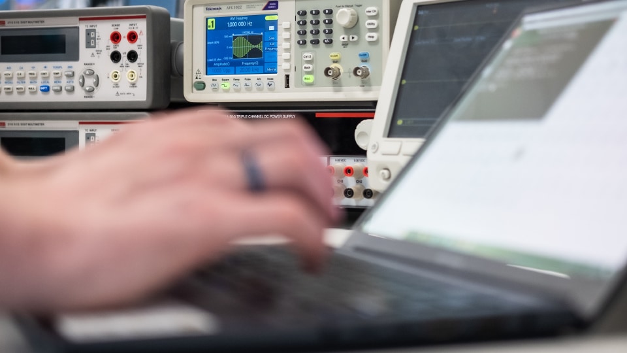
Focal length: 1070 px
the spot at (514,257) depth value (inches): 23
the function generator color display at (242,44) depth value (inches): 50
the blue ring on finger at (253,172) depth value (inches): 21
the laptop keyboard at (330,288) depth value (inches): 21
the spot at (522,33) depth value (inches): 28
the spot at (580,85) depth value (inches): 24
